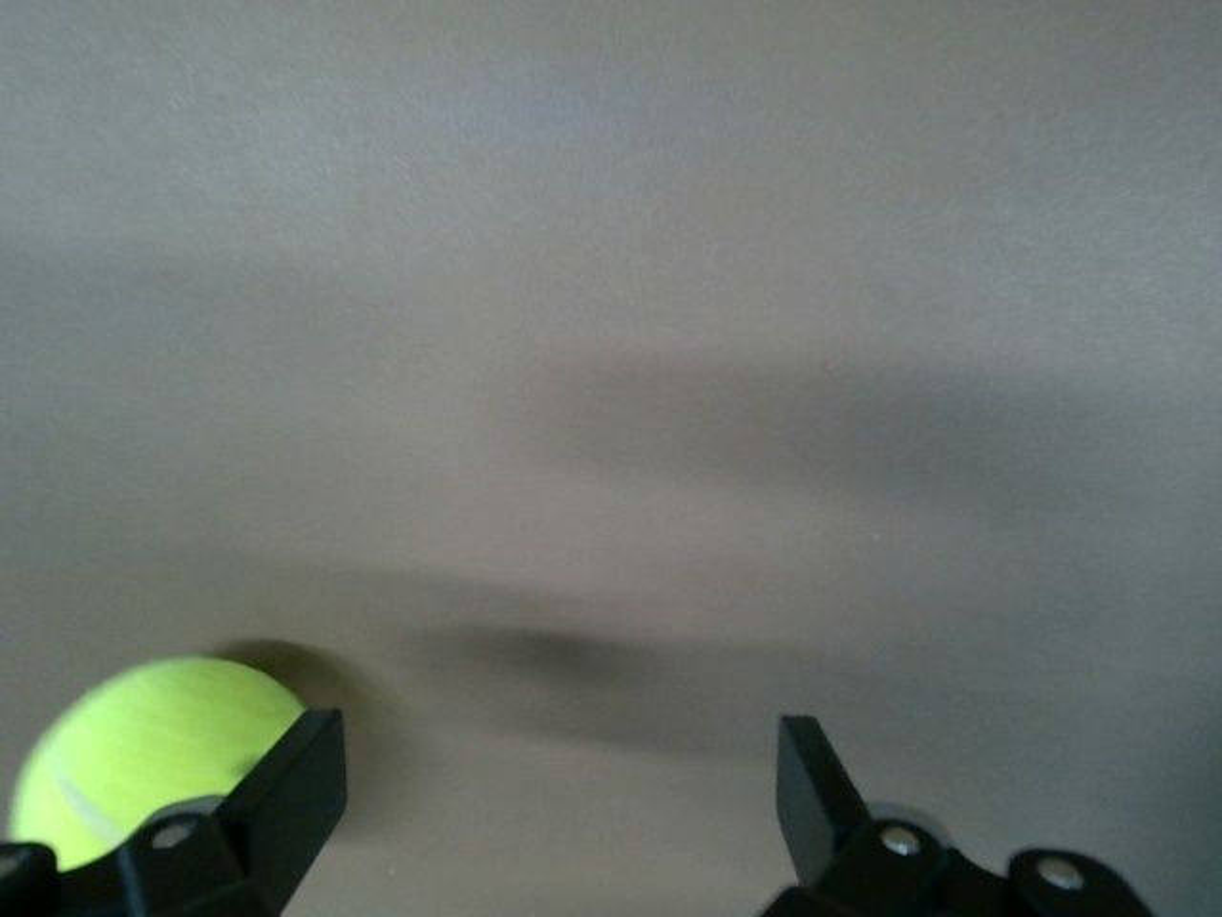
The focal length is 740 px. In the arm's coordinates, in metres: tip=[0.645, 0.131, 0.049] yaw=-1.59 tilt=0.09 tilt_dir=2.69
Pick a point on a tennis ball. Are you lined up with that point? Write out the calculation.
Tennis ball: pixel (167, 734)
Going straight down, the gripper lands at: (583, 636)
Gap right in the image ≈ -0.096 m
Gap up in the image ≈ -0.006 m
Image right, in the arm's axes = (cos(yaw), sin(yaw)) = (cos(-1.59), sin(-1.59)) = (-0.019, -1.000)
Image up, in the arm's axes = (-sin(yaw), cos(yaw)) = (1.000, -0.019)
Move = gap right × image right + gap up × image up = -0.096 × (-0.019, -1.000) + (-0.006) × (1.000, -0.019) = (-0.004, 0.096) m
Target = tip + move = (0.645, 0.131) + (-0.004, 0.096) = (0.641, 0.227) m
Length of the move = √((-0.004)² + 0.096²) = 0.096 m
Lined up (within 0.02 m)? 0.096 ≥ 0.02, so no
